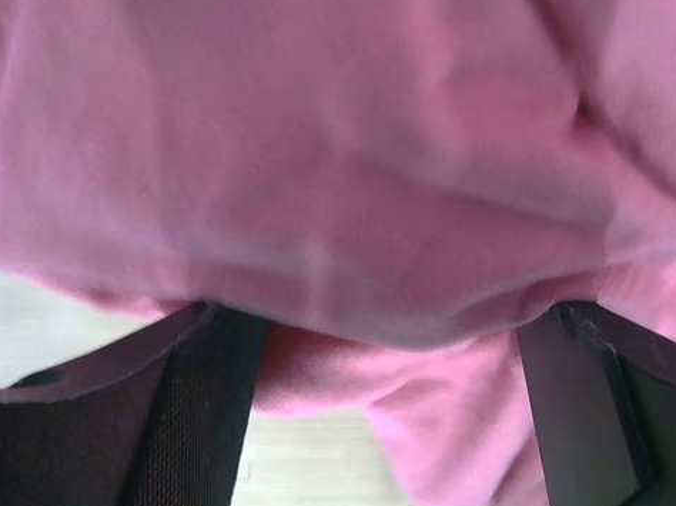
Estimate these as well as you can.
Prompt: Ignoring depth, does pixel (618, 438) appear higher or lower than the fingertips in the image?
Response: lower

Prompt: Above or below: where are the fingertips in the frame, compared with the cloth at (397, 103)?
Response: below

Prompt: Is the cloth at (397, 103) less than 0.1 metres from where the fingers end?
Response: yes

